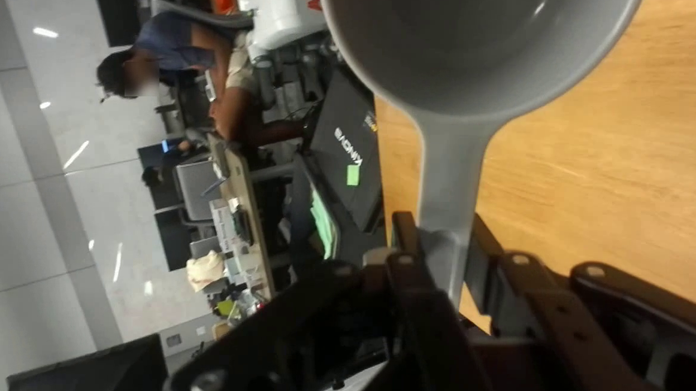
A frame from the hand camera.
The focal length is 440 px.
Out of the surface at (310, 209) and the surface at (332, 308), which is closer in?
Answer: surface at (332, 308)
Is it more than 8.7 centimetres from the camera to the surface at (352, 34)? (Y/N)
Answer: Y
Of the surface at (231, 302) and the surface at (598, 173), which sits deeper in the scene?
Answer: surface at (231, 302)
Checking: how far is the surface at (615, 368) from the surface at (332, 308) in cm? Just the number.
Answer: 6.0
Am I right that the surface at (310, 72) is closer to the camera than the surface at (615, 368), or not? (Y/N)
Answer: N
